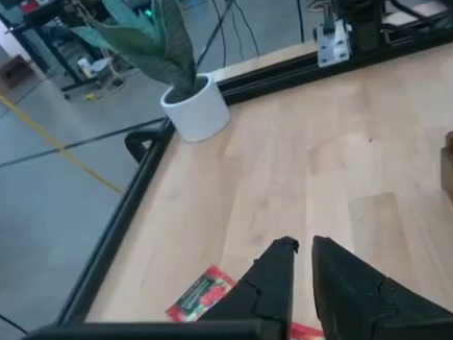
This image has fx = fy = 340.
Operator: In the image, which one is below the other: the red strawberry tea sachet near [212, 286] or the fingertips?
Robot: In the image, the red strawberry tea sachet near [212, 286] is below the fingertips.
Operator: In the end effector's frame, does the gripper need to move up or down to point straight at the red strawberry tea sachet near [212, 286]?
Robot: Go down.
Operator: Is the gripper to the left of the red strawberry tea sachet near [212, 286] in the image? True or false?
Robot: false
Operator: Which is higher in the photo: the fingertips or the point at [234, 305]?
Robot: The fingertips are higher in the photo.
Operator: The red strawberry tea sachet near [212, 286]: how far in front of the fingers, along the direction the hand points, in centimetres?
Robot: That'd be 18.3 centimetres.
